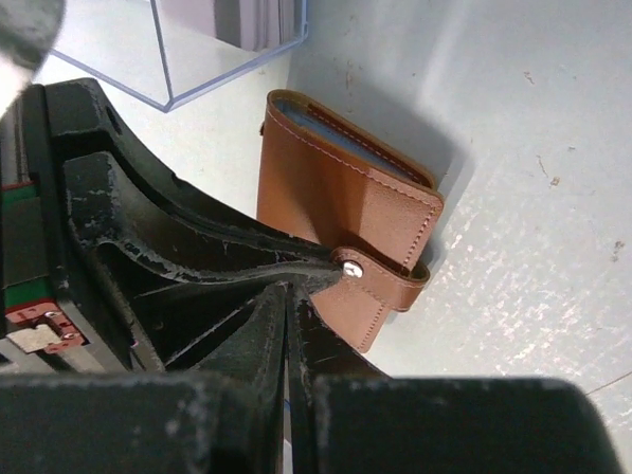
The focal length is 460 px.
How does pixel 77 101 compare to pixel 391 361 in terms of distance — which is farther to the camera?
pixel 391 361

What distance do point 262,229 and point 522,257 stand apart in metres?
0.089

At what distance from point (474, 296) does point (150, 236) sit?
0.420ft

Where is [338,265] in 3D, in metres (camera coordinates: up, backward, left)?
(-0.011, -0.188, -0.009)

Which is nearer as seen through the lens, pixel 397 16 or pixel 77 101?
pixel 77 101

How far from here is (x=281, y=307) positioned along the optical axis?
118 millimetres

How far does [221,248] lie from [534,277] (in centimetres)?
10.5

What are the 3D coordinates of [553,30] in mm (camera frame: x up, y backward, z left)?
(51, -116, -59)

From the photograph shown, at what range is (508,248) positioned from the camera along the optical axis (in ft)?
0.519

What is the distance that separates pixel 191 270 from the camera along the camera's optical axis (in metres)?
0.115

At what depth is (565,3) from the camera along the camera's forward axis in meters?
0.112

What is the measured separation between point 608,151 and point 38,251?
0.448 ft

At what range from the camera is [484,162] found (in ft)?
0.482

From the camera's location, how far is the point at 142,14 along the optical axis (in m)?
0.215

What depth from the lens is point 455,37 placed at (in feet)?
0.432

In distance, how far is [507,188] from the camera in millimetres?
147

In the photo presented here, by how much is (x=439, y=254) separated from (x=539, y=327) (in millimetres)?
43

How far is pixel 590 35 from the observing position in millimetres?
112

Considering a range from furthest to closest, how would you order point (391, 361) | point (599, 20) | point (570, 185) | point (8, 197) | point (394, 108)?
point (391, 361)
point (394, 108)
point (570, 185)
point (599, 20)
point (8, 197)

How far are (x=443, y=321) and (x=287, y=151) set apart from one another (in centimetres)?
9.7

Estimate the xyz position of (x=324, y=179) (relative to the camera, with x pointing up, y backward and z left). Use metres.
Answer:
(0.022, -0.173, -0.003)

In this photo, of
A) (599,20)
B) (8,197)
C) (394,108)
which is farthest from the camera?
(394,108)

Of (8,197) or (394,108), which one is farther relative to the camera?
(394,108)
